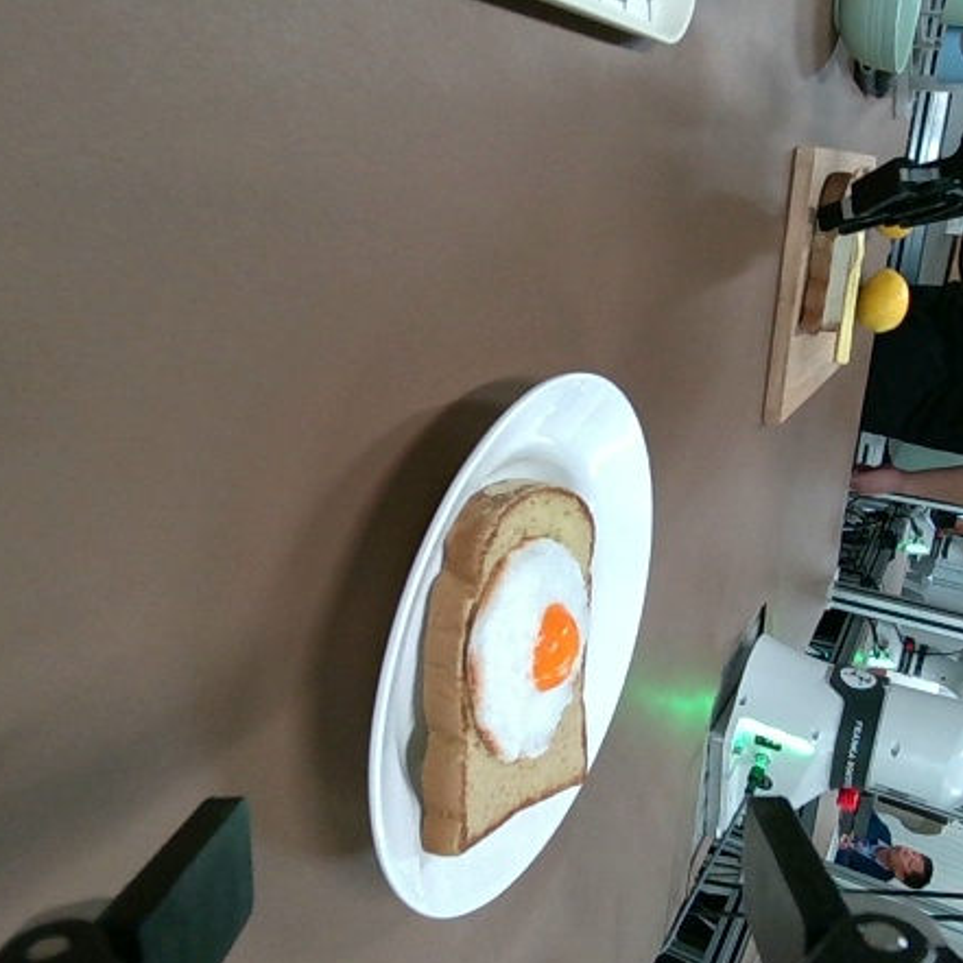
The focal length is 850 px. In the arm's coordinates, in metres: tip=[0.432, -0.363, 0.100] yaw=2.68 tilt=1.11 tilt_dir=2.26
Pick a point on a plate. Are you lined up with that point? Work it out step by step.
Plate: at (573, 433)
Going straight down, the gripper lands at: (137, 663)
Error right in the image ≈ 0.197 m
Error up in the image ≈ -0.008 m, after correcting for the viewing angle (in raw pixels, the point is above the landing spot)
Image right, in the arm's axes = (cos(yaw), sin(yaw)) = (cos(2.68), sin(2.68)) = (-0.895, 0.445)
Image up, in the arm's axes = (-sin(yaw), cos(yaw)) = (-0.445, -0.895)
Move = error right · image right + error up · image up = 0.197 · (-0.895, 0.445) + (-0.008) · (-0.445, -0.895) = (-0.173, 0.095) m
New position = tip + move = (0.432, -0.363) + (-0.173, 0.095) = (0.259, -0.268) m
Distance to move = √((-0.173)² + 0.095²) = 0.197 m
Lined up (within 0.02 m)? 0.197 ≥ 0.02, so no
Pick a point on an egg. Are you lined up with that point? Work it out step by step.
Egg: at (529, 634)
Going straight down, the gripper lands at: (137, 663)
Error right in the image ≈ 0.131 m
Error up in the image ≈ -0.064 m, after correcting for the viewing angle (in raw pixels, the point is above the landing spot)
Image right, in the arm's axes = (cos(yaw), sin(yaw)) = (cos(2.68), sin(2.68)) = (-0.895, 0.445)
Image up, in the arm's axes = (-sin(yaw), cos(yaw)) = (-0.445, -0.895)
Move = error right · image right + error up · image up = 0.131 · (-0.895, 0.445) + (-0.064) · (-0.445, -0.895) = (-0.089, 0.116) m
New position = tip + move = (0.432, -0.363) + (-0.089, 0.116) = (0.343, -0.247) m
Distance to move = √((-0.089)² + 0.116²) = 0.146 m
Lined up (within 0.02 m)? 0.146 ≥ 0.02, so no
